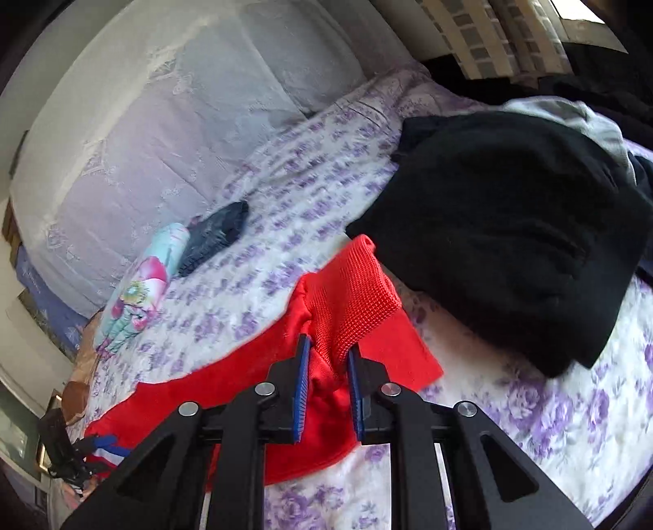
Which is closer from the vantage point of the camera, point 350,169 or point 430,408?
point 430,408

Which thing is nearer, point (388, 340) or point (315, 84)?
point (388, 340)

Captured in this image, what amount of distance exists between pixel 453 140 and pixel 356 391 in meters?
0.21

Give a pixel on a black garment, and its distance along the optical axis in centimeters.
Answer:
[510,245], 11.3 centimeters

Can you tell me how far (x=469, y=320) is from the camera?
131 millimetres

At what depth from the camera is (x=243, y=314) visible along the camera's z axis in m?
0.30

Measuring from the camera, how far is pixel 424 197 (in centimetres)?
18.2

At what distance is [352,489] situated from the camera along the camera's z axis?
0.335 feet

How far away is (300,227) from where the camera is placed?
40.8 cm

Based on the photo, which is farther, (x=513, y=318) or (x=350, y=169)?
(x=350, y=169)

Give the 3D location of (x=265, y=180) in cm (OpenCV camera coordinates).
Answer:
(-17.2, -27.1, 65.1)

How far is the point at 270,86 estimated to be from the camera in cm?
57.6

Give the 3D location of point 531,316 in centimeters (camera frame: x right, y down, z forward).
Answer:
(9.6, 1.8, 8.8)

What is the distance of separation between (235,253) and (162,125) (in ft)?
1.99

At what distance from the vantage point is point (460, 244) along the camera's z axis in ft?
0.47

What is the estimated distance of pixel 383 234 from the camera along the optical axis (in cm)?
21.7

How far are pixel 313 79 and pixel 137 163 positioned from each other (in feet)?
2.20

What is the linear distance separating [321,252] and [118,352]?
28.12 inches
